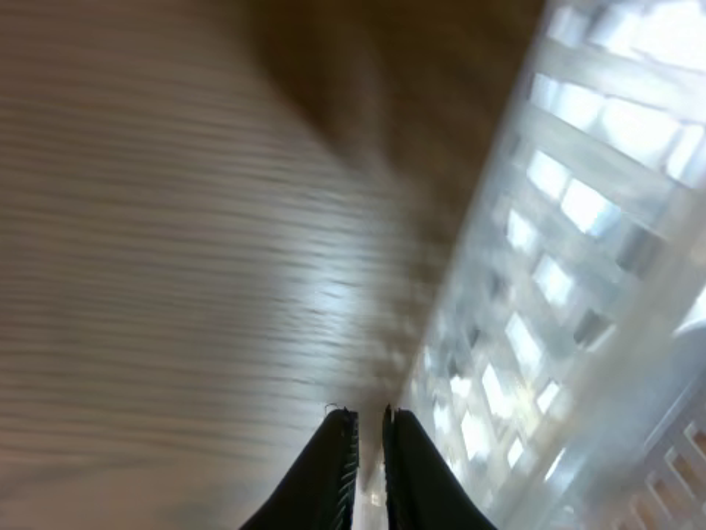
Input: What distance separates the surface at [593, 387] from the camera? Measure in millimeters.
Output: 176
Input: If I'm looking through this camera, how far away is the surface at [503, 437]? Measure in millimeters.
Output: 187
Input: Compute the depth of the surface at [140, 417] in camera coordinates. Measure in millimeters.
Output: 177
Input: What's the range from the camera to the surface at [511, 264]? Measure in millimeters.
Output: 151
